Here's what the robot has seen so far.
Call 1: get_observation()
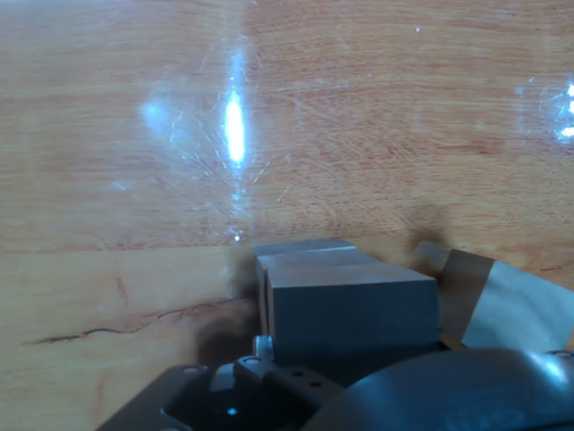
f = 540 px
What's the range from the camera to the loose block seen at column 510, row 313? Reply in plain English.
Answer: The loose block seen at column 510, row 313 sits about 12.6 inches away.
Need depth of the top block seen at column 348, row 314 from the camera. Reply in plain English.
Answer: Estimated at 6.9 inches.
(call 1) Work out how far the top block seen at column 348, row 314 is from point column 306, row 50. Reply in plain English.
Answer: Straight line: 9.3 inches.
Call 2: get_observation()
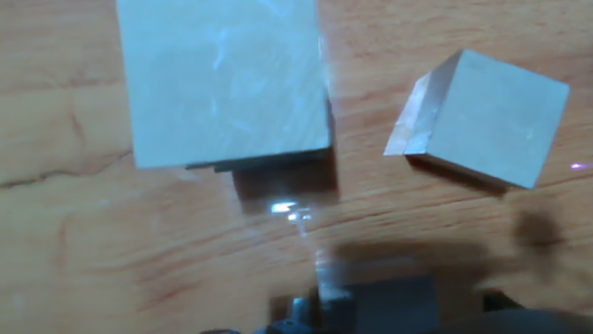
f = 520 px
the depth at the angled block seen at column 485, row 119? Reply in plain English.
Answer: It's 10.6 inches away.
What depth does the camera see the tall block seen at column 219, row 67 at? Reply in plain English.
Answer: 6.0 inches from the camera.
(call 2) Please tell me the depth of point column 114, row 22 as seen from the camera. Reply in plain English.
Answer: Roughly 13.1 inches from the viewpoint.
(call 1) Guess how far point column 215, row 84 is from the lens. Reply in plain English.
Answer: I'd estimate 14.1 inches.
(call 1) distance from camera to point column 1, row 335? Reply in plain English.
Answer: Around 13.8 inches.
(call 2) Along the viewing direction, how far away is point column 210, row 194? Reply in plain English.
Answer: It's about 13.1 inches away.
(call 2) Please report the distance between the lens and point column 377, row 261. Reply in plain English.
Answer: Estimated at 13.0 inches.
